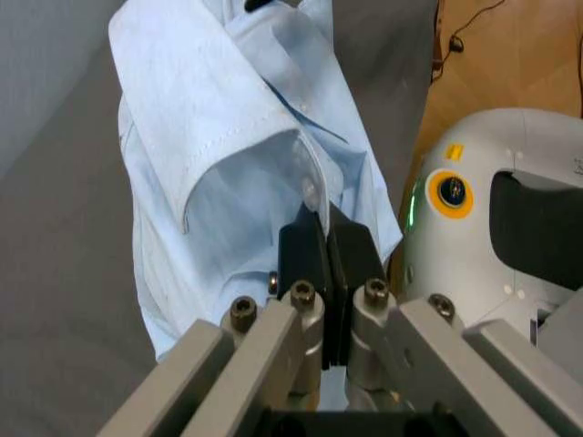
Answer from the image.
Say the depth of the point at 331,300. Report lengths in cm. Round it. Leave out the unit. 10
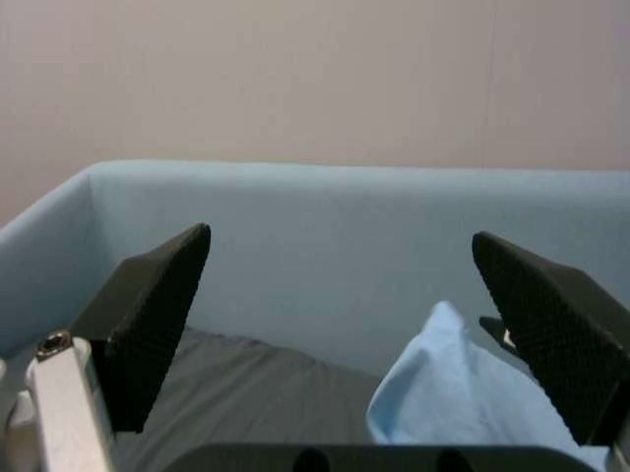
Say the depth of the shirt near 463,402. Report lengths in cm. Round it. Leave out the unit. 36
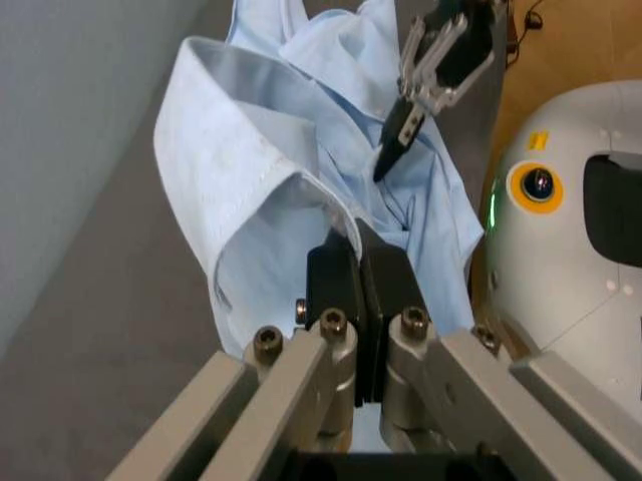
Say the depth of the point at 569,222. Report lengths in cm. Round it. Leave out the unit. 55
